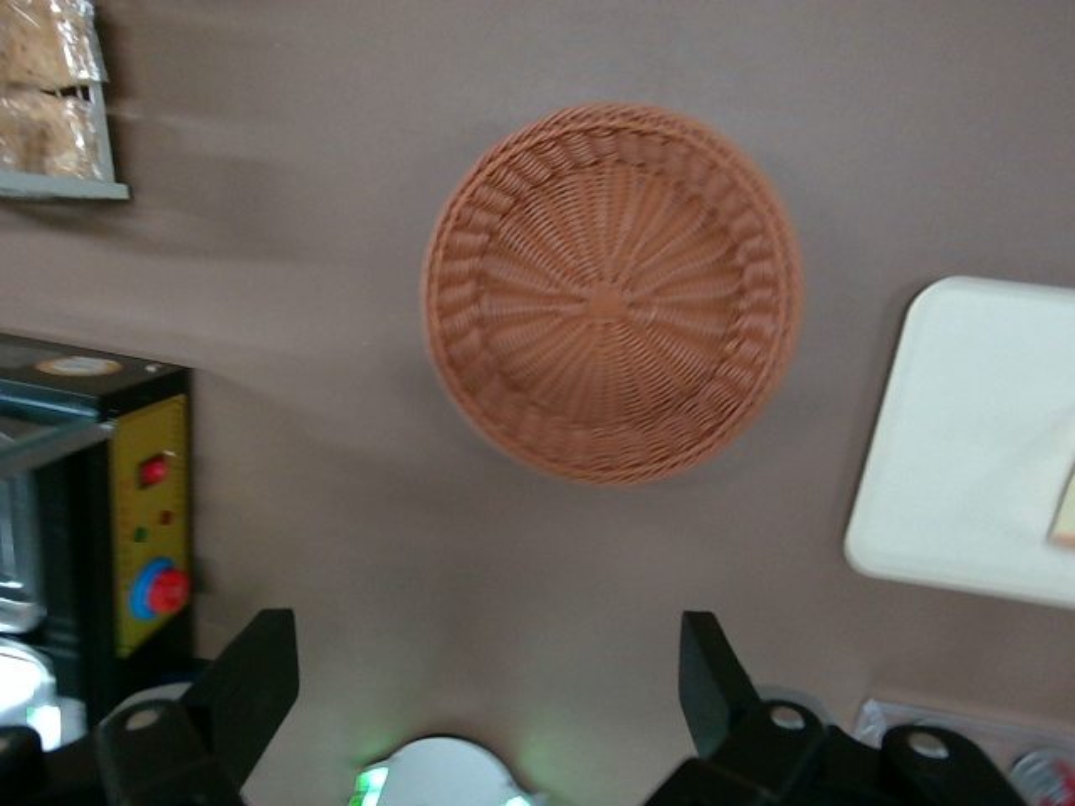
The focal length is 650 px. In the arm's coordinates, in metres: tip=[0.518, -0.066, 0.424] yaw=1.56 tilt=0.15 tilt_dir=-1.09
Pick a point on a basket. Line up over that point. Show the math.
Basket: at (613, 294)
Where the gripper would land: (587, 360)
Gap right in the picture ≈ 0.021 m
Gap up in the picture ≈ 0.056 m
Picture right, in the arm's axes = (cos(yaw), sin(yaw)) = (cos(1.56), sin(1.56)) = (0.011, 1.000)
Picture up, in the arm's axes = (-sin(yaw), cos(yaw)) = (-1.000, 0.011)
Move = gap right × picture right + gap up × picture up = 0.021 × (0.011, 1.000) + 0.056 × (-1.000, 0.011) = (-0.056, 0.022) m
Target = tip + move = (0.518, -0.066) + (-0.056, 0.022) = (0.462, -0.044) m
Length of the move = √((-0.056)² + 0.022²) = 0.060 m
Lined up already (within 0.02 m)? 0.060 ≥ 0.02, so no
